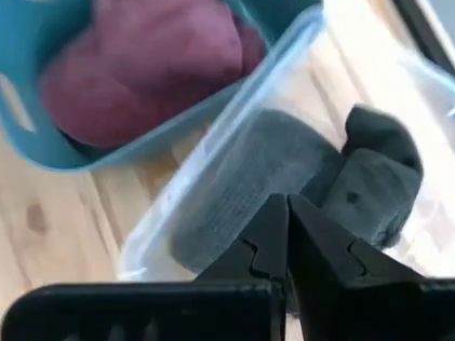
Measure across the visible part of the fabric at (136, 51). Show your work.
Real size ~ 18.5 cm
Opposite edges: (45, 105), (221, 2)
Size in pixels = sqrt((221 - 45)**2 + (105 - 2)**2) = 204 px
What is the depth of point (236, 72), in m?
0.27
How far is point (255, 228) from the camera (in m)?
0.08
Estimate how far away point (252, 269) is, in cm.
6.2
